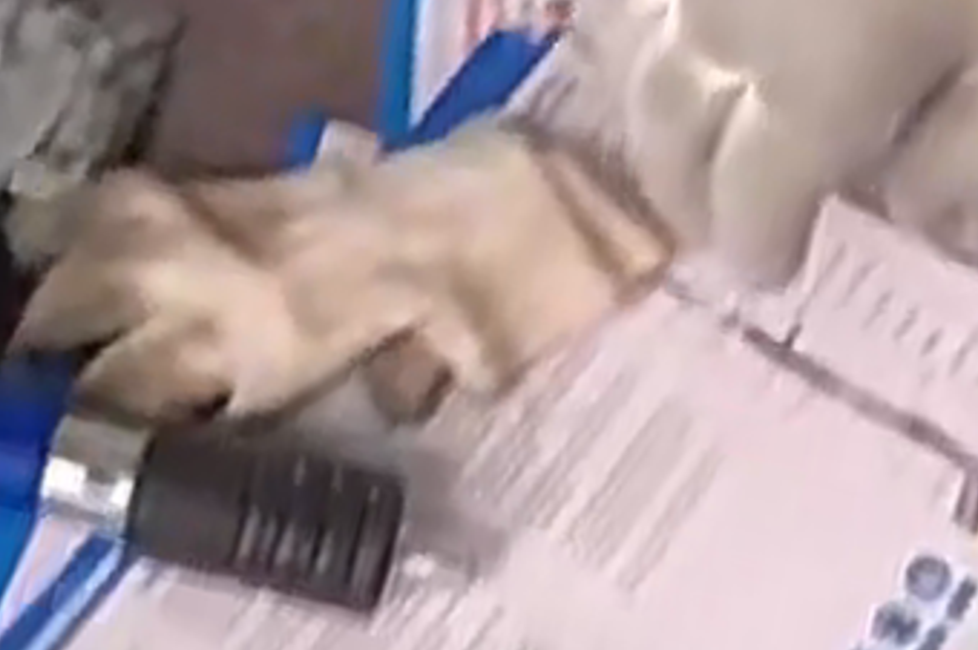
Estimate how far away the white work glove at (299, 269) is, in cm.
53.6
